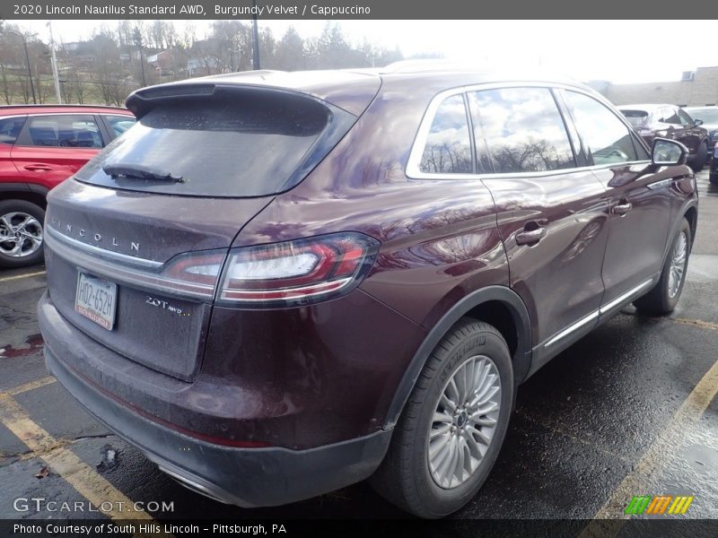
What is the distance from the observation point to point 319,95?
2.09 m

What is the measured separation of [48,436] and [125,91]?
1345 inches

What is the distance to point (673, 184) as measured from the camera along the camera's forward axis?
13.5 ft

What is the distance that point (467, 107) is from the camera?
2.53 m

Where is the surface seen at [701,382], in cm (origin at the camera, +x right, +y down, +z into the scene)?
(218, 72, 356)

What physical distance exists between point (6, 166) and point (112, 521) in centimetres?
537

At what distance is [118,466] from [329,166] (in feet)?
6.30

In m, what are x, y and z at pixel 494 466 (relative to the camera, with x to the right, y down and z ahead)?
(0.67, 0.98, 2.76)

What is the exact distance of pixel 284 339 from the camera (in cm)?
170

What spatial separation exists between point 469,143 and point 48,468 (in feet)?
8.38

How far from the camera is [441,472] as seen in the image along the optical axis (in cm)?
229

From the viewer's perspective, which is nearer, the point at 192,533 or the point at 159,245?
the point at 159,245

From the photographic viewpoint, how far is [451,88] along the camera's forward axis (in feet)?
8.16

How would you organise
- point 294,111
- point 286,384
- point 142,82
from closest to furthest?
point 286,384, point 294,111, point 142,82

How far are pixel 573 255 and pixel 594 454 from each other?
1.02m

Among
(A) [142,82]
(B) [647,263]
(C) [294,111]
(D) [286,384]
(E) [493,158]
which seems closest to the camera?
(D) [286,384]

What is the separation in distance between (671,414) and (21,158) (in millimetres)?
6836

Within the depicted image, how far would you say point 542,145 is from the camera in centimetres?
292

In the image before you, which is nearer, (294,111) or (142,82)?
(294,111)

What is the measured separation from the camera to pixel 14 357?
403cm

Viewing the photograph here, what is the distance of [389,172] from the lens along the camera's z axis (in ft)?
6.86

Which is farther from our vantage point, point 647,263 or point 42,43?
point 42,43

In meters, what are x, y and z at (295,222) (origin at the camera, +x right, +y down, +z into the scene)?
(-0.20, -0.15, 1.77)
